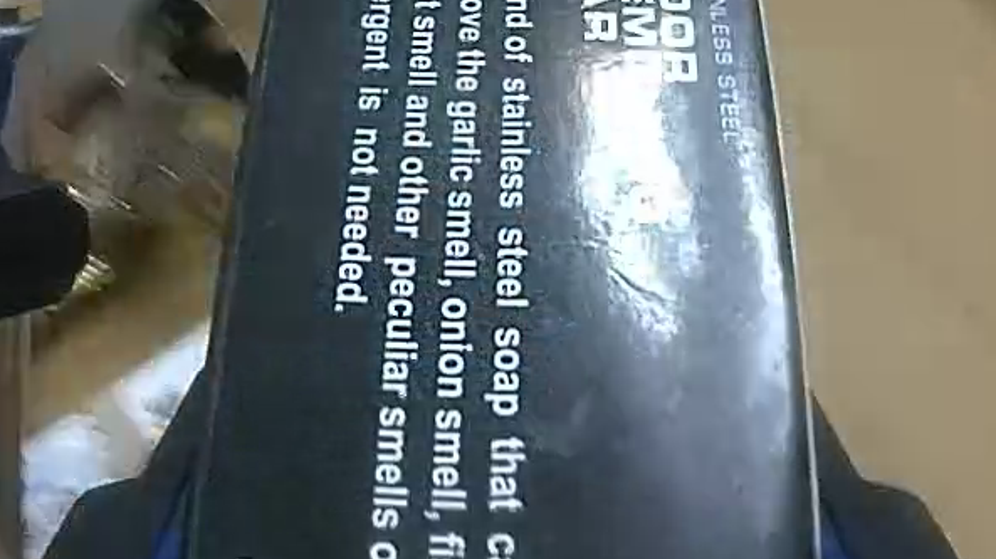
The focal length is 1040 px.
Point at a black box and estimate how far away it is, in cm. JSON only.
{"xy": [506, 509], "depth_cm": 9.2}
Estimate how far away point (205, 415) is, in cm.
9.8
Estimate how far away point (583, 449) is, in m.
0.095
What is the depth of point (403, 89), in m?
0.117
